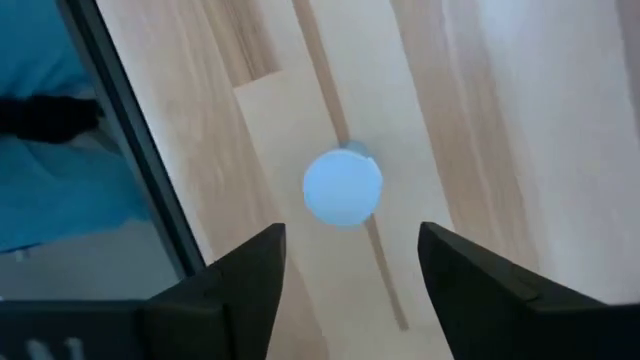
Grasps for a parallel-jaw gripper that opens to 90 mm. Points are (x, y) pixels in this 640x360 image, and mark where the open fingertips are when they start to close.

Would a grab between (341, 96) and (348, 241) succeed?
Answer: Yes

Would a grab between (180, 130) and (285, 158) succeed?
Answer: No

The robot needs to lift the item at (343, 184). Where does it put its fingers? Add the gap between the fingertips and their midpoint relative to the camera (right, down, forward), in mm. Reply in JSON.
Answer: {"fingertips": [[292, 155], [402, 190]], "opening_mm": 48, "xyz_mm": [10, -4, 137]}

